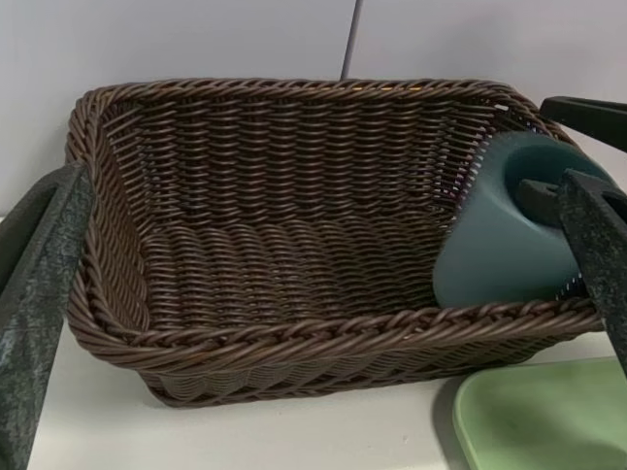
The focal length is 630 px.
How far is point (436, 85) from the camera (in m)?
0.414
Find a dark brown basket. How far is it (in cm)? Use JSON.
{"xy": [280, 186], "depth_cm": 43.1}
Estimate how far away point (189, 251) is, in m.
0.410
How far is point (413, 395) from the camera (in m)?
0.356
